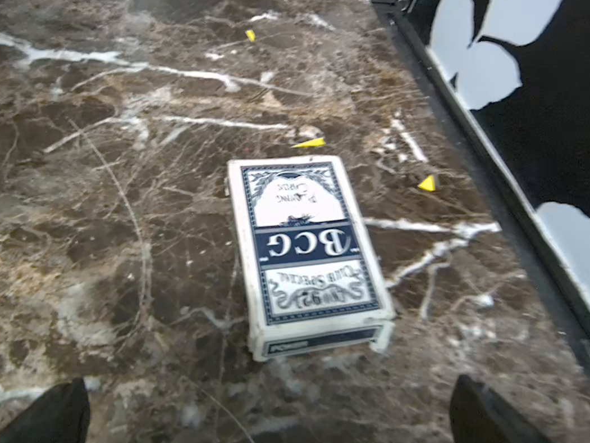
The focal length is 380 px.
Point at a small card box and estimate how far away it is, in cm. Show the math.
Pixel: (320, 302)
Opposite edges: (299, 157), (324, 348)
Size in pixels = sqrt((324 - 299)^2 + (348 - 157)^2) = 193 px
Real size: about 9.3 cm
Depth = focal length * real size / size in pixels = 380 * 9.3 / 193 = 18.3 cm
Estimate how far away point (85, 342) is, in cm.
16.2
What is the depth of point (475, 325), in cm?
19.6
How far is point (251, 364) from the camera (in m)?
0.168
